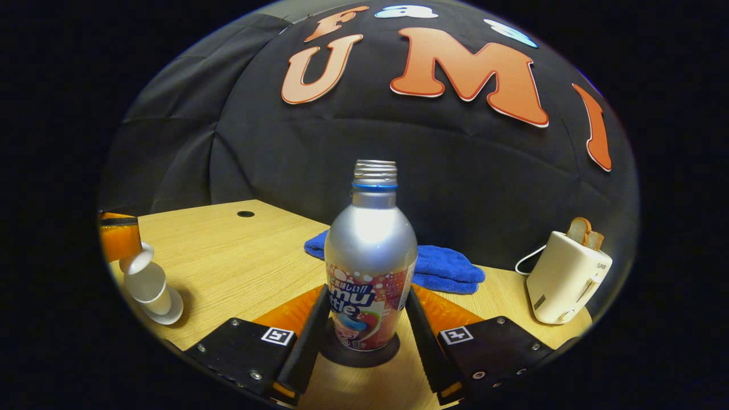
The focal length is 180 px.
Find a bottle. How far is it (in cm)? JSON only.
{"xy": [371, 244], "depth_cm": 9.4}
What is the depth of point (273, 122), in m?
0.442
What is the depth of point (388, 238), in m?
0.096
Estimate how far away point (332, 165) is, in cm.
42.3
